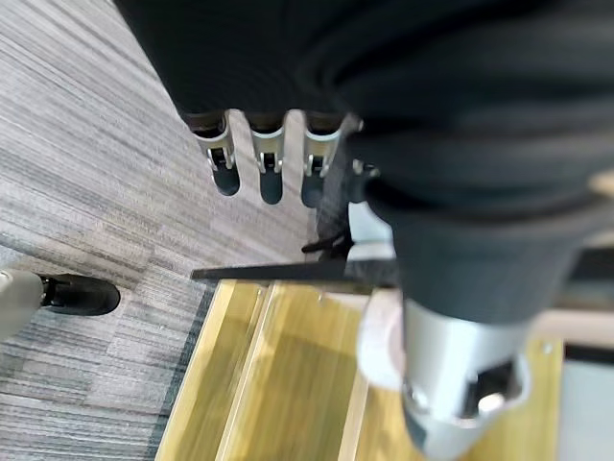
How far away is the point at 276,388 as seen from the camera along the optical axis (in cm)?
39.9

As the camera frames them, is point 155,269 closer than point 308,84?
No

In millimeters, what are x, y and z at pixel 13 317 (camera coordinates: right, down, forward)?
(-358, 82, 354)

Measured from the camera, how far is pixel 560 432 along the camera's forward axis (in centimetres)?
32.3

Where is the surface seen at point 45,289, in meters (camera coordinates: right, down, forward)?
(-0.388, 0.059, 0.433)

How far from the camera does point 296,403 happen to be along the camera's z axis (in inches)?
16.33

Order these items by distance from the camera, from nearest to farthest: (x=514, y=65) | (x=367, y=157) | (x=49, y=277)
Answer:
1. (x=514, y=65)
2. (x=367, y=157)
3. (x=49, y=277)

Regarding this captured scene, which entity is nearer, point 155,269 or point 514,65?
point 514,65

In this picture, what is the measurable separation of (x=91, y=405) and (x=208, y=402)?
0.636 feet

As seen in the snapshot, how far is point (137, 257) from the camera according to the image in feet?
1.849

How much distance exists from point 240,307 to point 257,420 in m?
0.226

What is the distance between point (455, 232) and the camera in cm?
5.6

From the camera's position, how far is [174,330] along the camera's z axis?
0.589 m

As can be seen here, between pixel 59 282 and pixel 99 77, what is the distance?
0.390 metres

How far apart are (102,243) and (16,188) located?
144 mm

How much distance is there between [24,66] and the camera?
1.636 feet

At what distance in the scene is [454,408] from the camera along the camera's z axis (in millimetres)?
51

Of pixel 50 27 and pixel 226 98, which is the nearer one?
pixel 226 98

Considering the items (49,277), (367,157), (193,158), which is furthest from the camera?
(193,158)

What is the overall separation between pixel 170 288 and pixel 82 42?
489 millimetres

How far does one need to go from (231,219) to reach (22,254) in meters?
0.353

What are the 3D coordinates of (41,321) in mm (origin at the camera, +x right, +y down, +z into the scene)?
(-435, 115, 477)

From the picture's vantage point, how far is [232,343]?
0.552 meters
